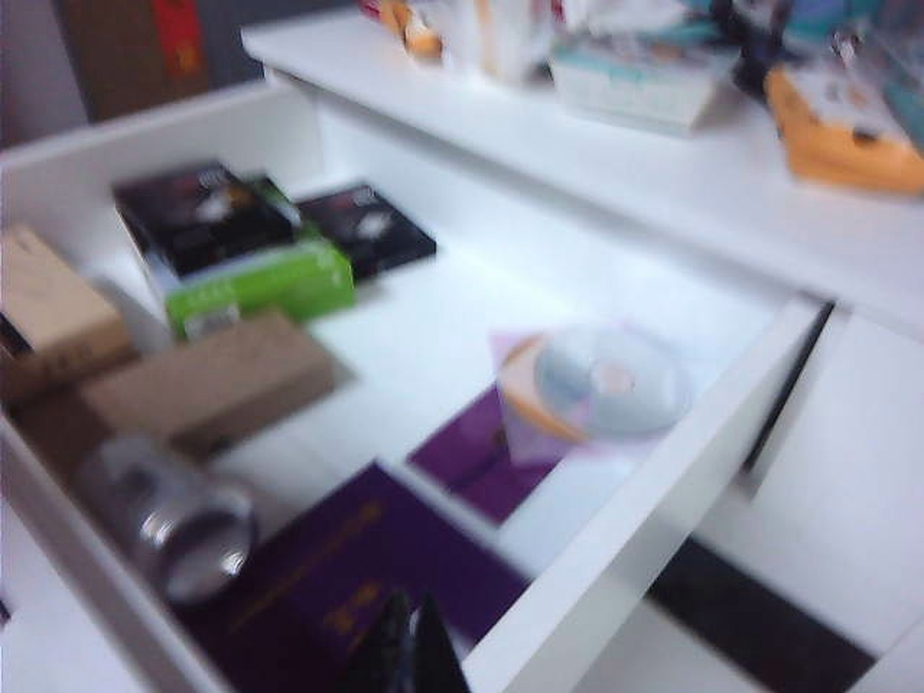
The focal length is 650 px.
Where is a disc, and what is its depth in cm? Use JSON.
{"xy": [611, 383], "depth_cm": 50.1}
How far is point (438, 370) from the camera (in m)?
0.512
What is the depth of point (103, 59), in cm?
165.5
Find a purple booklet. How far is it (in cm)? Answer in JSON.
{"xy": [467, 455], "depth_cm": 44.6}
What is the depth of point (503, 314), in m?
0.569
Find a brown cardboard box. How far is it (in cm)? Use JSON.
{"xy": [199, 396], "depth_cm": 43.8}
